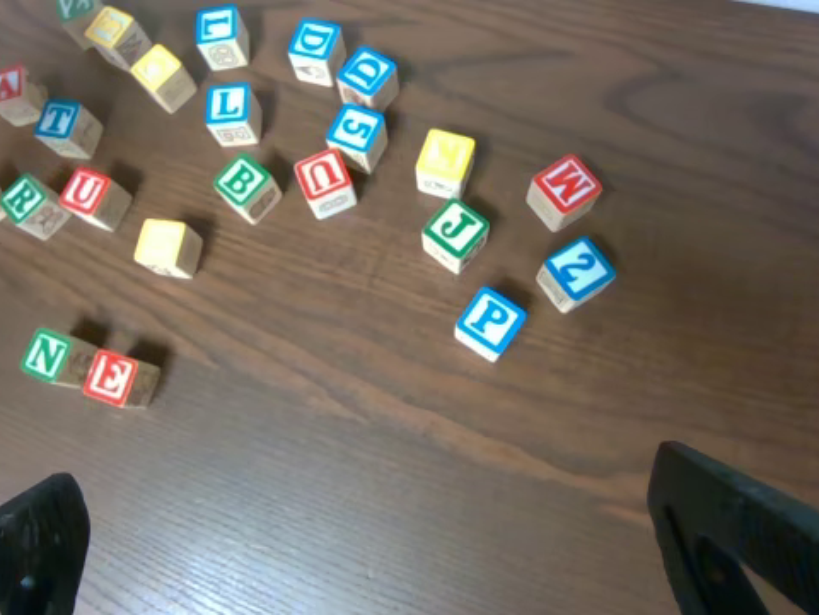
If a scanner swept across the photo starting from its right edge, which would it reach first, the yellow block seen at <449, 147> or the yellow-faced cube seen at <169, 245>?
The yellow block.

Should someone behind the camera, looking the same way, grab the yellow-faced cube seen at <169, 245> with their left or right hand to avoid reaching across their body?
Left.

